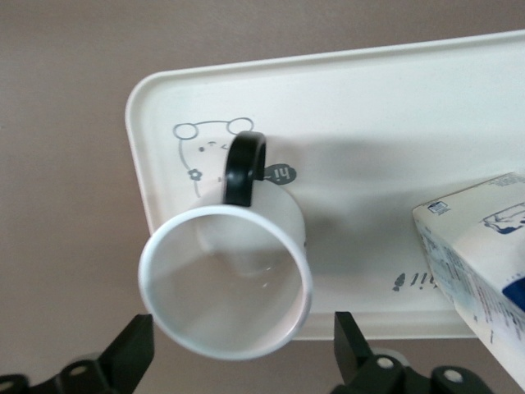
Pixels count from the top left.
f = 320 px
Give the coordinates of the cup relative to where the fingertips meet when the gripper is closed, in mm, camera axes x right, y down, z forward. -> (-21, -2, 85)
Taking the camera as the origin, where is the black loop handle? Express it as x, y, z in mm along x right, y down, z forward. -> (-9, -24, 167)
